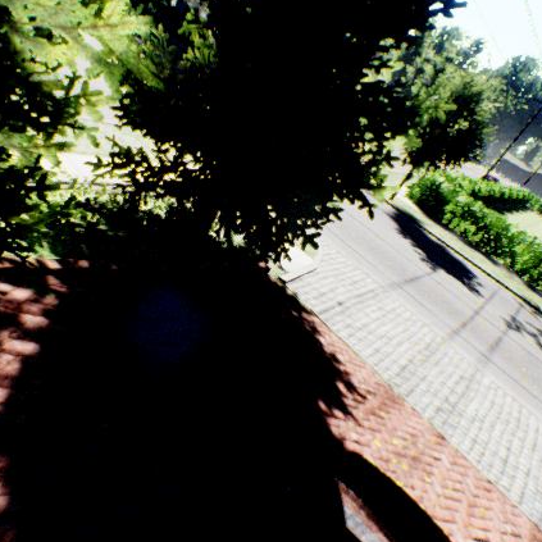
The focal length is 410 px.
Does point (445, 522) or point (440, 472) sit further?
point (440, 472)

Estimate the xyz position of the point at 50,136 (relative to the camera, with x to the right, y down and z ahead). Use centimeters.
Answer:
(-185, -113, 326)

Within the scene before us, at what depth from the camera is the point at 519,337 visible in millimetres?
13182

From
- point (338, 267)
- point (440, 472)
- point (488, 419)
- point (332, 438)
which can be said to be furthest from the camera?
point (338, 267)

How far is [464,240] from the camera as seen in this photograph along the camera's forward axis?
822 inches

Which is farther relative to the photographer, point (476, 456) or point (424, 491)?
point (476, 456)

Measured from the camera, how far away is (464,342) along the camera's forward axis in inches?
420

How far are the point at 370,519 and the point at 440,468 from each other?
443 cm

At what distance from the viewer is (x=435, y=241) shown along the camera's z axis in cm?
1817

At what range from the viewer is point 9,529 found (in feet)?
7.80

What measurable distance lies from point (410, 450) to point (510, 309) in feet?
37.0

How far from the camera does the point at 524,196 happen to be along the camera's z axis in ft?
185

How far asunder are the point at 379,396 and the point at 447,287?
26.1 ft

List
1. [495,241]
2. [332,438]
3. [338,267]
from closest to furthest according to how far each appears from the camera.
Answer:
[332,438]
[338,267]
[495,241]

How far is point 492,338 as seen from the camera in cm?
1191

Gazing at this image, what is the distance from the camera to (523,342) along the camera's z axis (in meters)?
13.0

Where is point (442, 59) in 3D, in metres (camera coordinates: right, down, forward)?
(31.08, -38.75, 76.49)

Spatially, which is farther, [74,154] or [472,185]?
[472,185]

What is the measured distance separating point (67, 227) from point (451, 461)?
637 cm

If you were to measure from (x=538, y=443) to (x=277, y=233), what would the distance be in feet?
21.8

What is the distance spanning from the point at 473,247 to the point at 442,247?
3.50 metres

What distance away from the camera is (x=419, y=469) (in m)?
5.80

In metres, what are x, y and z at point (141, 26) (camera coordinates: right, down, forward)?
(-0.95, -1.78, 2.87)
